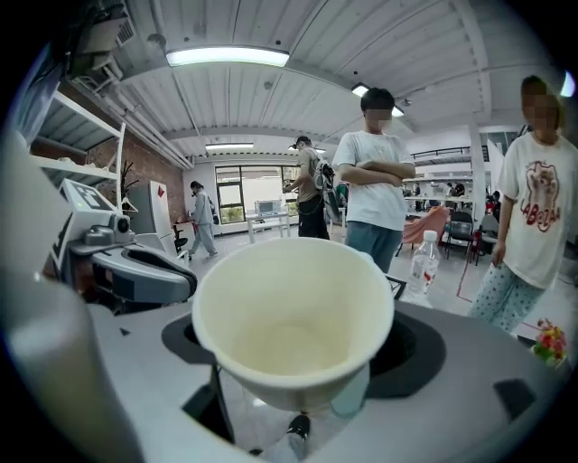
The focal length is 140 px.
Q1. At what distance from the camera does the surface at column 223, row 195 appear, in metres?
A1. About 4.404 metres

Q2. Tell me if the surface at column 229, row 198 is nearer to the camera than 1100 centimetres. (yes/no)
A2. Yes

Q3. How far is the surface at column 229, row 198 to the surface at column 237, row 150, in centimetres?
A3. About 164.8 centimetres

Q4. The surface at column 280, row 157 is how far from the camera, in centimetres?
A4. About 475.7 centimetres

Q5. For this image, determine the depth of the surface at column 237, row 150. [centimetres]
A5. About 395.9 centimetres

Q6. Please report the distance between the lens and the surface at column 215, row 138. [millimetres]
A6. About 2883 millimetres

